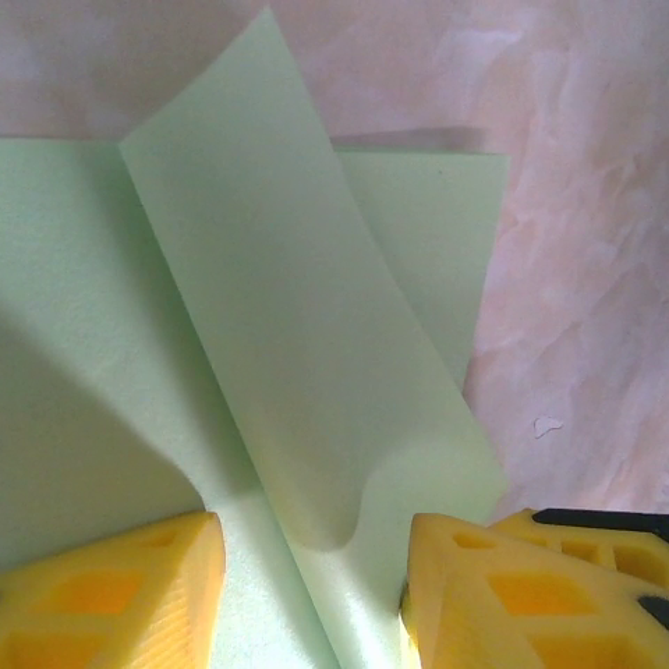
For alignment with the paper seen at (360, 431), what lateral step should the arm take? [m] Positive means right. 0.009
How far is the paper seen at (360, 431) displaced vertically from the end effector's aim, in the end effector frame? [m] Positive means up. 0.010
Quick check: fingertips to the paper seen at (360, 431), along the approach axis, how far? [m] 0.018
